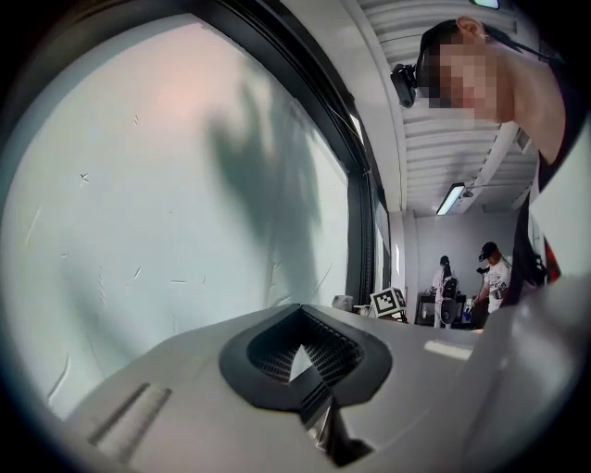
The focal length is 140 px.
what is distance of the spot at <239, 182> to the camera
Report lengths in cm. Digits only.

19.0

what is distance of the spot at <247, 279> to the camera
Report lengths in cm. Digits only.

19.2

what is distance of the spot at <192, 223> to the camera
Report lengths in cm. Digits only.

13.9

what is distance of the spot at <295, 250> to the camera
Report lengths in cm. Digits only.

28.3

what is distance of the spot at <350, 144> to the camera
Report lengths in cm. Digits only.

43.7

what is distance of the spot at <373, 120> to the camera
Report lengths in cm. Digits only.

100.8

